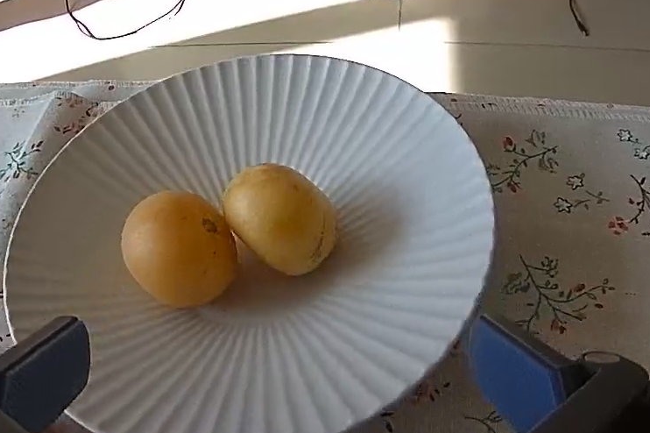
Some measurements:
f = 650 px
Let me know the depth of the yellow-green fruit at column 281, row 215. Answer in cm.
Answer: 25.5 cm
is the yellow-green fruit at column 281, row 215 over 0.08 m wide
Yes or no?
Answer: no
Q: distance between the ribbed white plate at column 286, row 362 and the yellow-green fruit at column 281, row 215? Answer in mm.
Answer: 57 mm
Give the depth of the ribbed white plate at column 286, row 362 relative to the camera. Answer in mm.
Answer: 240 mm
